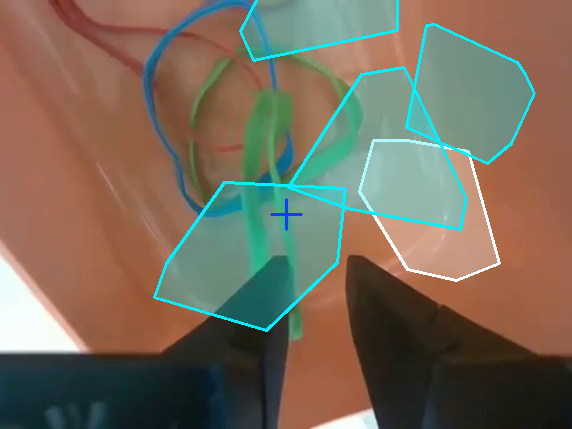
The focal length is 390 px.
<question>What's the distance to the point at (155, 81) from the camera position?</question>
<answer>I'd estimate 121mm.</answer>
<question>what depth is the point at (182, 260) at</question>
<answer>I'd say 151mm.</answer>
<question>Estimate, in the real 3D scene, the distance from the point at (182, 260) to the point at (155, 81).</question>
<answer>I get 67mm.</answer>
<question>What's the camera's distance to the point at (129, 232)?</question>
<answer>Approximately 139mm.</answer>
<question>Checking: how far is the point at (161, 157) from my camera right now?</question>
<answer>I'd say 132mm.</answer>
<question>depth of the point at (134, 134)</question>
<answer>Around 128mm.</answer>
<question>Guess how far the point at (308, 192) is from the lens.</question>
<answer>That's 143mm.</answer>
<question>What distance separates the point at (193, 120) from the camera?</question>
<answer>I'd say 128mm.</answer>
